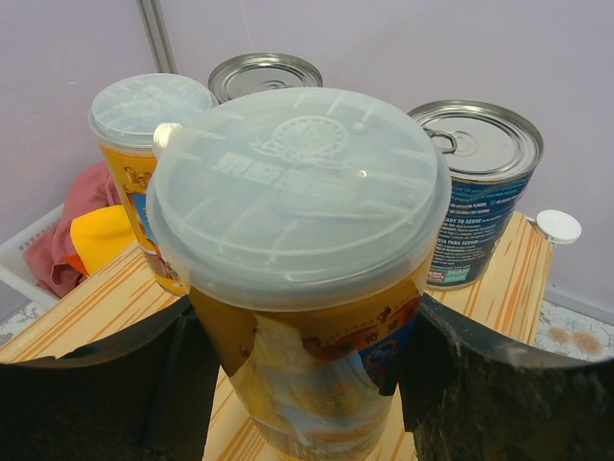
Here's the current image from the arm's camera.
Report the depth value at pixel (381, 284).
1) 3.2 centimetres
2) 1.6 centimetres
3) 0.8 centimetres
4) 6.5 centimetres
4
Check whether the distance from the camera to pixel (139, 439) exceeds 3 centimetres.
1) No
2) Yes
2
Say whether pixel (194, 96) is located less than 40 centimetres from the camera that shot this.
1) Yes
2) No
1
